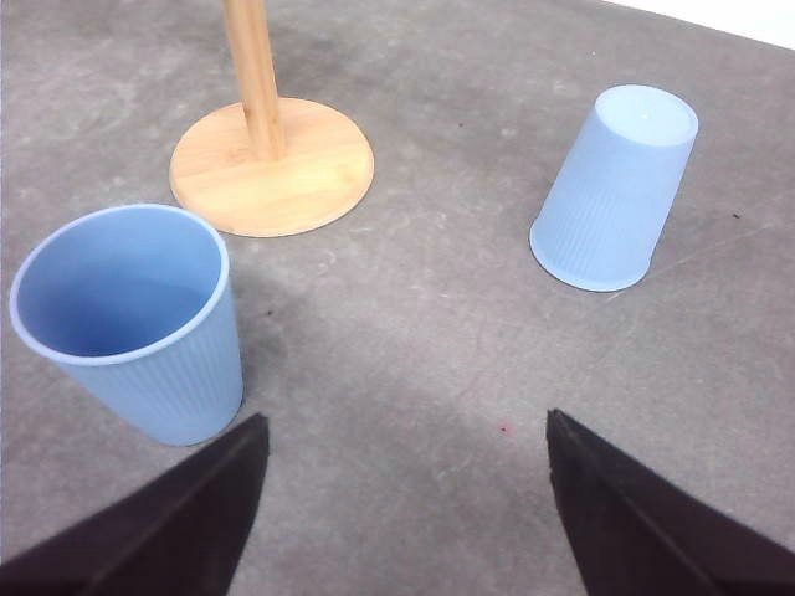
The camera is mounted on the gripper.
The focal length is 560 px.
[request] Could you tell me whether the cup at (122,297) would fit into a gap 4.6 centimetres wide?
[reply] No
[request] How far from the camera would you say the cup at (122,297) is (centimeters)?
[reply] 27.7 centimetres
